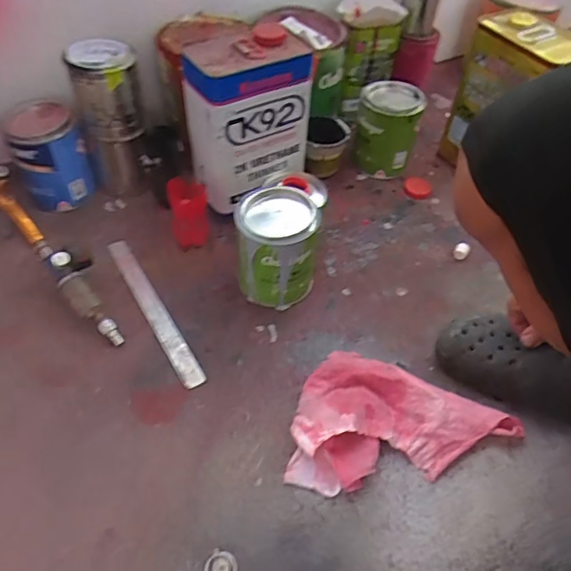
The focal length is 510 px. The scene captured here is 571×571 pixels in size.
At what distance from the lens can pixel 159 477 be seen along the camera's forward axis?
0.560 m

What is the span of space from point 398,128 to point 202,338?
1.634 feet

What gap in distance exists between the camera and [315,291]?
74.3 cm

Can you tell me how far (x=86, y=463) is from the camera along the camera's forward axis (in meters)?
0.566

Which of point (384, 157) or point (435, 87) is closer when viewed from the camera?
point (384, 157)

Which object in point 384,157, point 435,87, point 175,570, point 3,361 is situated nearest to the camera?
point 175,570

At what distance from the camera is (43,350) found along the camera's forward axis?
686 mm

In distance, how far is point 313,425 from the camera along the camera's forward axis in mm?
571

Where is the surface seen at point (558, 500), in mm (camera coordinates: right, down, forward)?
(304, 239, 563)

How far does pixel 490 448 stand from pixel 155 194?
626 mm

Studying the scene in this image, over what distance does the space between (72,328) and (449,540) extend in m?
0.542

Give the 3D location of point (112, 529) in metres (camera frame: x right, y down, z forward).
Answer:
(-0.178, 0.252, 0.523)

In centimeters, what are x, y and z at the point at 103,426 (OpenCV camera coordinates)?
(-21.4, 16.5, 59.5)

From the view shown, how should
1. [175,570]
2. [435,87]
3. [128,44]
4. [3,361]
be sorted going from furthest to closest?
[435,87], [128,44], [3,361], [175,570]

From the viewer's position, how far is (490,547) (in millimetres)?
522

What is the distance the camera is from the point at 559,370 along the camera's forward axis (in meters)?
0.593

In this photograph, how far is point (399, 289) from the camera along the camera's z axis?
0.753 m

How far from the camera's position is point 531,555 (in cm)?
52.0

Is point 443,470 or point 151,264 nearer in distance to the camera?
point 443,470

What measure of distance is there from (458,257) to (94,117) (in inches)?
23.54

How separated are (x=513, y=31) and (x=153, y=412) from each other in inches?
31.29

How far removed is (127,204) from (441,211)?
0.533 meters

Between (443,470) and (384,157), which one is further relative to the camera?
(384,157)
